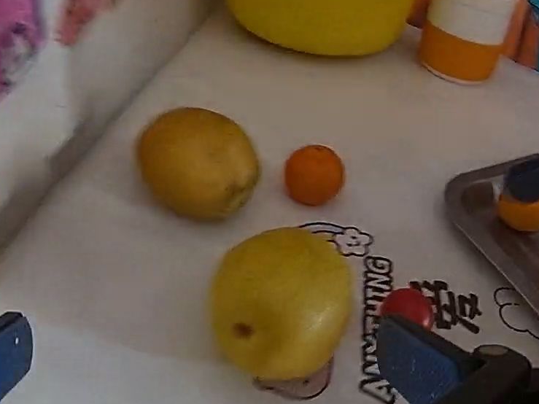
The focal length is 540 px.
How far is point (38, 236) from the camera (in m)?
0.239
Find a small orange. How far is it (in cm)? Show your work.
Position in the image: (315, 173)
Edges: (314, 145), (314, 206)
Apparent size = 206 − 145 = 61 px
Actual size ≈ 3.2 cm
Depth = focal length × actual size ÷ apparent size = 540 × 3.2 ÷ 61 = 28.3 cm
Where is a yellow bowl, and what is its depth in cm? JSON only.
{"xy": [303, 2], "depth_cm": 40.3}
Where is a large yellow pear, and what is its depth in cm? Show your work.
Position in the image: (282, 288)
Edges: (281, 228), (281, 380)
Apparent size = 380 − 228 = 152 px
Actual size ≈ 5.4 cm
Depth = focal length × actual size ÷ apparent size = 540 × 5.4 ÷ 152 = 19.2 cm
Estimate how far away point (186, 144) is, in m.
0.247
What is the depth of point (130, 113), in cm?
34.7
